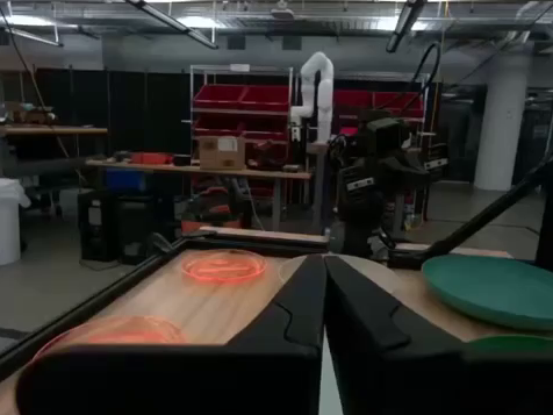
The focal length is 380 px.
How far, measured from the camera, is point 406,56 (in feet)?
15.393

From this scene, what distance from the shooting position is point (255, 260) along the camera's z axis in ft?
2.461

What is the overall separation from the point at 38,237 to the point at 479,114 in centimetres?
510.3

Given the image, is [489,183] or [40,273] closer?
[40,273]

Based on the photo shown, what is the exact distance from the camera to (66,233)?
3.766 metres

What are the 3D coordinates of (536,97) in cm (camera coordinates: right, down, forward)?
(326.8, -139.0, 454.4)

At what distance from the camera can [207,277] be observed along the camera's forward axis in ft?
2.199

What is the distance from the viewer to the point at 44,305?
236.0 centimetres

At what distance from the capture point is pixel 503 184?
15.185ft

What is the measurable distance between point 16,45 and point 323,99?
435.0 cm

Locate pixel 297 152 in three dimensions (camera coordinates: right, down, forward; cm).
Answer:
(16.9, -42.0, 290.5)

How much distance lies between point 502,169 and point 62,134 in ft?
16.438

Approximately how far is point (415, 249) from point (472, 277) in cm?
14.0

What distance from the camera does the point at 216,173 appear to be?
283.8 centimetres

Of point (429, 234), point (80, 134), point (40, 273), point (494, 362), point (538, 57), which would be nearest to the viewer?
point (494, 362)

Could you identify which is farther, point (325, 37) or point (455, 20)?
point (325, 37)

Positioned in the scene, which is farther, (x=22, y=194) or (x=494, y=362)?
(x=22, y=194)

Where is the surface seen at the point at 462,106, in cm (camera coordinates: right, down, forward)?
(236.8, -128.3, 465.0)

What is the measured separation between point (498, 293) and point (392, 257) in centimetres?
19.8

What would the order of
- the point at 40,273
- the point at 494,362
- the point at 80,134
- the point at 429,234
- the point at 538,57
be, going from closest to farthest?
the point at 494,362 → the point at 40,273 → the point at 429,234 → the point at 80,134 → the point at 538,57

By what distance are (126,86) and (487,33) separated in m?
4.268

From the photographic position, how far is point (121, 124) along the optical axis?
4.142 metres

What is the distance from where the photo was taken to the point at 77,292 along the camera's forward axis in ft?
8.291
